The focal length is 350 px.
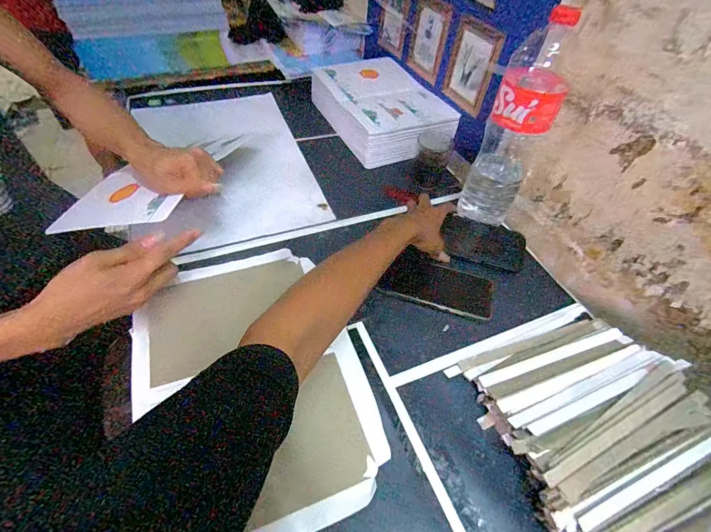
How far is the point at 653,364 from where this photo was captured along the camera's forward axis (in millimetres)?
412

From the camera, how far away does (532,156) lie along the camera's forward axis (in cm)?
60.6

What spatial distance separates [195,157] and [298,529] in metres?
0.444

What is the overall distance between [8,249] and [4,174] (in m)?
0.115

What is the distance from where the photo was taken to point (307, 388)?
1.379 feet

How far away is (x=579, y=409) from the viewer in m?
0.377

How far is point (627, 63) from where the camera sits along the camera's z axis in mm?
447

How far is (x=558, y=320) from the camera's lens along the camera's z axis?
0.497 metres

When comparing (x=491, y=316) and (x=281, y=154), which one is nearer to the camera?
(x=491, y=316)

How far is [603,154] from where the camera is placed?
0.505m

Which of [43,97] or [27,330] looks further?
[43,97]

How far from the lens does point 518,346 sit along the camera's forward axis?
0.462 metres

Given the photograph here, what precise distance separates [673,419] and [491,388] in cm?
18.5

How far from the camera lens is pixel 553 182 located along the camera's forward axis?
586 mm

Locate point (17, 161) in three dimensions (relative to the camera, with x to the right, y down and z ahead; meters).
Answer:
(-0.490, -0.151, 0.504)

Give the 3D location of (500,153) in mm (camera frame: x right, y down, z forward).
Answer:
(230, -178, 553)

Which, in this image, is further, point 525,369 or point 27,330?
point 525,369

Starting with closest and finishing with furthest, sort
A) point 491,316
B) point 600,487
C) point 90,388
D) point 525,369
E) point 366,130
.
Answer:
point 600,487
point 90,388
point 525,369
point 491,316
point 366,130

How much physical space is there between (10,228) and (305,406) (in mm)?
517

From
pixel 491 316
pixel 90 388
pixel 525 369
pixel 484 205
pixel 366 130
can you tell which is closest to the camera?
pixel 90 388

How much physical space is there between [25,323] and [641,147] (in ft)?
2.420

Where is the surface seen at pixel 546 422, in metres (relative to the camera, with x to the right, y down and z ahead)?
(0.202, 0.165, 0.367)
